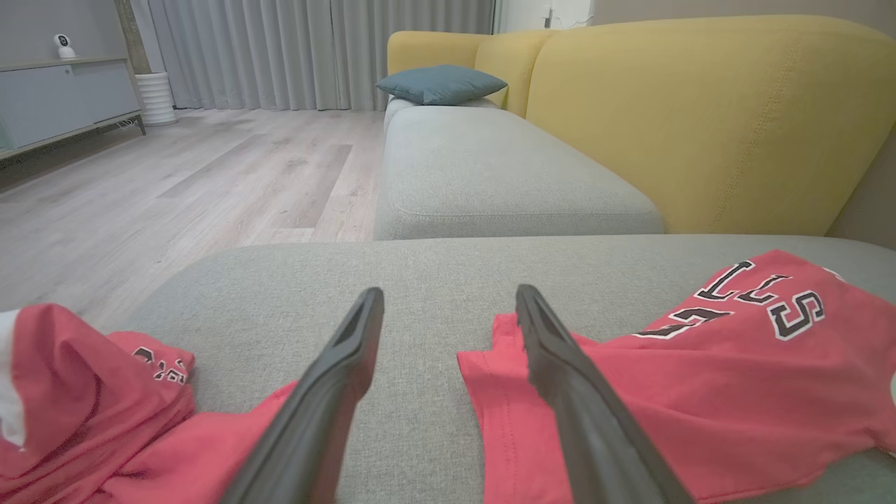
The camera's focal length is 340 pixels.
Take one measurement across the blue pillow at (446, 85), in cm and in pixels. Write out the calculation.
True size ~ 65.7 cm
Edges: (376, 85), (507, 85)
Size in pixels = 507 - 376 = 131 px
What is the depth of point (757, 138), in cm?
54.3
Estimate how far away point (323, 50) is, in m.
3.125
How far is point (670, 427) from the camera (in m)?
0.172
